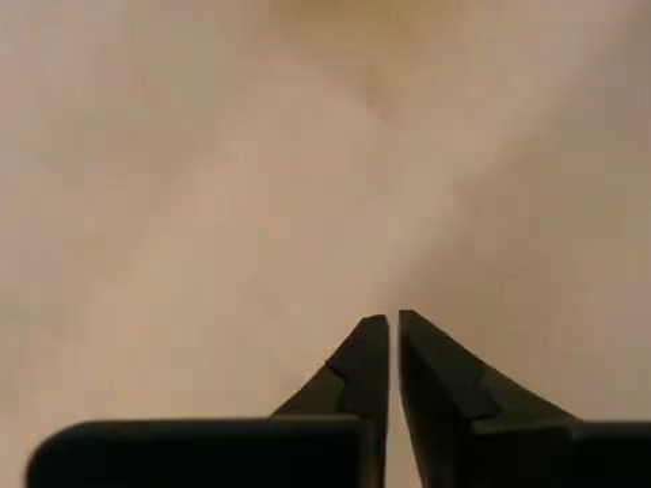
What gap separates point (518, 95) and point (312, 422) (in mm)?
167

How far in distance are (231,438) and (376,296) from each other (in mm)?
139

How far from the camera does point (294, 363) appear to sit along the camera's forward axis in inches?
6.95

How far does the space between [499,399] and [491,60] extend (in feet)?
0.49

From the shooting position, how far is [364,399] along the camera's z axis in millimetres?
64

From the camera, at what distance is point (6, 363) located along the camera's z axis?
0.21m

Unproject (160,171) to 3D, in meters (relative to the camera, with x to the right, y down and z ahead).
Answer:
(-0.073, -0.032, 0.199)

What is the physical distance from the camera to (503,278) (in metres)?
0.16

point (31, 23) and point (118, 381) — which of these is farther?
point (31, 23)

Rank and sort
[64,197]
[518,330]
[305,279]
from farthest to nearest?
[64,197] → [305,279] → [518,330]

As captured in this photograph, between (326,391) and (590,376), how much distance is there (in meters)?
0.13

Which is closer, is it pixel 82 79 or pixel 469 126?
pixel 469 126

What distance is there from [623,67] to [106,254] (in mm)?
226

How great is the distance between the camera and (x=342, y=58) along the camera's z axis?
18.5 centimetres

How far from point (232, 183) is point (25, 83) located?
124 mm

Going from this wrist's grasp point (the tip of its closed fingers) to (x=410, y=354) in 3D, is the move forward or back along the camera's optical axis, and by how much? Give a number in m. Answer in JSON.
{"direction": "back", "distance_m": 0.020}

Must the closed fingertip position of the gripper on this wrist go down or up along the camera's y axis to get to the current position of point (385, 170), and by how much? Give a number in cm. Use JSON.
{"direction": "up", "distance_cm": 5.0}

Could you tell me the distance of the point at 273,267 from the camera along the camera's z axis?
183 mm

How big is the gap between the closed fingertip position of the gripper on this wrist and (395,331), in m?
0.05

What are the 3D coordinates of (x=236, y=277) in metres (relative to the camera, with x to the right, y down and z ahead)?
(-0.037, 0.014, 0.186)

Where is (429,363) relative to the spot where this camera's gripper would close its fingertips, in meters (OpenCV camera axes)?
(0.002, 0.001, -0.032)

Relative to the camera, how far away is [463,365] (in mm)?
75

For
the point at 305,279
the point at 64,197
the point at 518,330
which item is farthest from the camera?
the point at 64,197

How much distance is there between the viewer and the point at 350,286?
0.17 meters

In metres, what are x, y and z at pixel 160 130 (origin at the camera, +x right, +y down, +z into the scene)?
(-0.074, -0.051, 0.201)

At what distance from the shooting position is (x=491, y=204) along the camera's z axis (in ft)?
0.54
